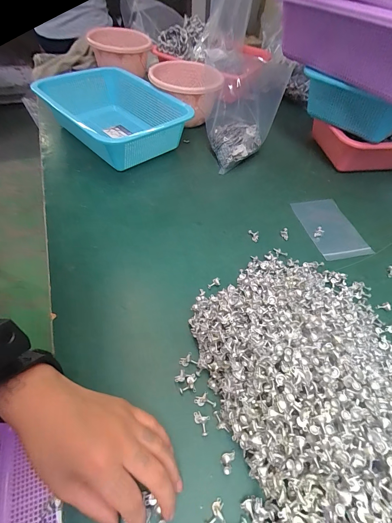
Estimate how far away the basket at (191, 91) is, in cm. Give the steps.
Endpoints: (148, 79), (224, 79)
True size ≈ 15.3 cm
Apparent size = 224 − 148 = 76 px
Focal length ≈ 270 px
Distance from the camera = focal length × true size ÷ apparent size = 270 × 15.3 ÷ 76 = 54.4 cm
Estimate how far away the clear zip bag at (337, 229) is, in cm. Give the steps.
Endpoints: (290, 204), (373, 253)
True size ≈ 15.0 cm
Apparent size = √((373 − 290)² + (253 − 204)²) = 96 px
Distance from the camera = focal length × true size ÷ apparent size = 270 × 15.0 ÷ 96 = 42.2 cm
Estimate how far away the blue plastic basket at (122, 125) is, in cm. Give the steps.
Endpoints: (45, 78), (172, 150)
True size ≈ 26.8 cm
Apparent size = √((172 − 45)² + (150 − 78)²) = 146 px
Distance from the camera = focal length × true size ÷ apparent size = 270 × 26.8 ÷ 146 = 49.6 cm
